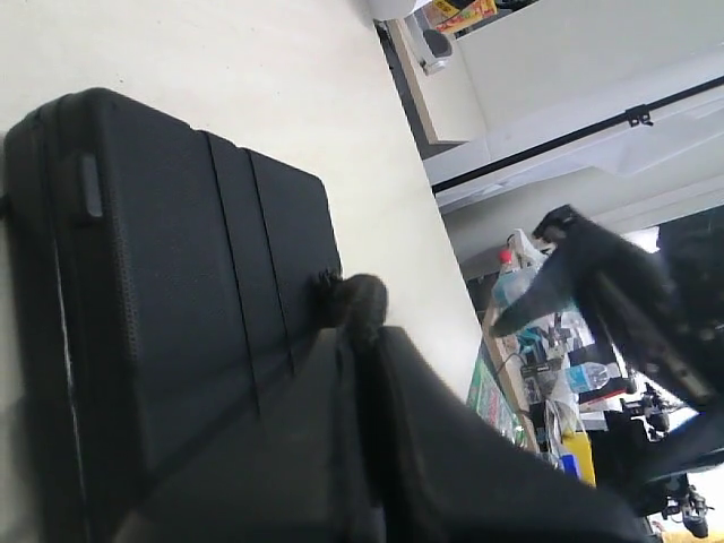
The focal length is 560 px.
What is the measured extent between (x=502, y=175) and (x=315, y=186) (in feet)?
3.010

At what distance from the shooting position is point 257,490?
0.198ft

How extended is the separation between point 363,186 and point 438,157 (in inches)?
26.66

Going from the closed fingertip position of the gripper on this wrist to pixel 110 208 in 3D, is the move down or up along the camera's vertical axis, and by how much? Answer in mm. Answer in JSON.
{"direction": "up", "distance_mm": 47}

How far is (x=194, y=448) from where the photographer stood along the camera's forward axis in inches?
8.70

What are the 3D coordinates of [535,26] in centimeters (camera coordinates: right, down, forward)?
(72.7, -91.0, 232.8)

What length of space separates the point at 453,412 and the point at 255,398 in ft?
0.662

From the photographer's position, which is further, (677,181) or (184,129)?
(677,181)

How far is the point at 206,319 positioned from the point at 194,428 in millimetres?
48

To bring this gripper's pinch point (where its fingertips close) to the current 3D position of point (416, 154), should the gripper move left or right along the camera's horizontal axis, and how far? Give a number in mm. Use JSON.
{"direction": "right", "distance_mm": 104}

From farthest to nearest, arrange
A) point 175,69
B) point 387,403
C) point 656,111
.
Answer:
1. point 656,111
2. point 175,69
3. point 387,403

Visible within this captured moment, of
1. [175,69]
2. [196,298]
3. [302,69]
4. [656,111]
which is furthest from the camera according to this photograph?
[656,111]

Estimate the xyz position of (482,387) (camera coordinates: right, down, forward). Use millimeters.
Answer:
(203, 234, 926)

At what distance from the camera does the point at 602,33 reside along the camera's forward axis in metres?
2.250

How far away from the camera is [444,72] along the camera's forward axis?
181.1 cm

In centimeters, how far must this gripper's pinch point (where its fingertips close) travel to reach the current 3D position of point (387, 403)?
2.8

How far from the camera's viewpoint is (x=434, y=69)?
1.476m

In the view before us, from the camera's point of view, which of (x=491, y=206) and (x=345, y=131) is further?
(x=491, y=206)

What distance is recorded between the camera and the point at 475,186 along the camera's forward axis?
1305 mm

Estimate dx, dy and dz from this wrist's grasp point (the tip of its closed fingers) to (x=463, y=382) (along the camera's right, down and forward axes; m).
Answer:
(0.151, 0.171, 0.708)

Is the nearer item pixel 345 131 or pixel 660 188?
pixel 345 131

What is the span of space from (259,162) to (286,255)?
0.059 meters

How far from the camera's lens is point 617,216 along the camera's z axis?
2535 mm

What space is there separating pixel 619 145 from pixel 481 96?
1313 millimetres

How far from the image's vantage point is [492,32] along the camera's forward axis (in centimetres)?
238.4

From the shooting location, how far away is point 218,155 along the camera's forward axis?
30.3cm

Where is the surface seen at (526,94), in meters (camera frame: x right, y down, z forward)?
(0.704, -0.642, 2.371)
